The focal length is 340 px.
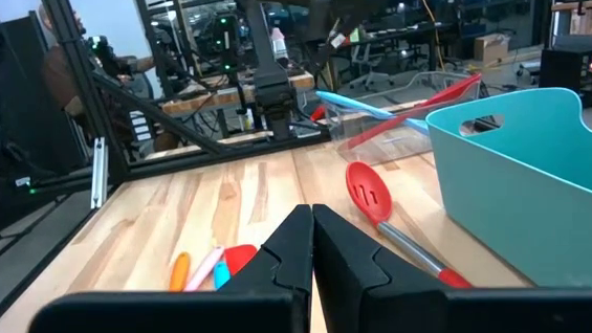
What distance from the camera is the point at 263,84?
0.701m

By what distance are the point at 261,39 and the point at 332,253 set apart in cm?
65.9

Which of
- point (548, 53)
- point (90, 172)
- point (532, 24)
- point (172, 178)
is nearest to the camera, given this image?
point (172, 178)

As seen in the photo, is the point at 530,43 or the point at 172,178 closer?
the point at 172,178

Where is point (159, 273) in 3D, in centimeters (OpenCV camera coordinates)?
(-16.4, 12.9, 40.2)

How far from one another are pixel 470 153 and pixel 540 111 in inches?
6.99

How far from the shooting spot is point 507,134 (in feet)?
1.401

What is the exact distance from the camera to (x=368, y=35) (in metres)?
3.387

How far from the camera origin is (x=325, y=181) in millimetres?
564

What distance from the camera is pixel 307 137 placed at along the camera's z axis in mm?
734

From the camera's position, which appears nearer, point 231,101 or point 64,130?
point 231,101

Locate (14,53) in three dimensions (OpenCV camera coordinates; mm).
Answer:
(-1988, -795, 2318)

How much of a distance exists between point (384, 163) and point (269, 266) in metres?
0.543

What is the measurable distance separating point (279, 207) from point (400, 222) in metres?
0.176

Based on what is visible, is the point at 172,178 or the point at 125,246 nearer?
the point at 125,246

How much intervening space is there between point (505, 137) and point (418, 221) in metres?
0.153

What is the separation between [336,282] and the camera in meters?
0.078

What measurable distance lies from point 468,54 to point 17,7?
4406 millimetres

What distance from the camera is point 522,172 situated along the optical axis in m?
0.256

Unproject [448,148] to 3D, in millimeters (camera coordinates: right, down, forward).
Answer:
(156, -19, 351)

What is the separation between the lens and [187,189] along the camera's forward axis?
2.082 feet

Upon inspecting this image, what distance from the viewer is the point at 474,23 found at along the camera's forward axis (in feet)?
13.113

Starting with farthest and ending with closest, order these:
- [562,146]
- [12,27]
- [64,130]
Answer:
[64,130] → [12,27] → [562,146]
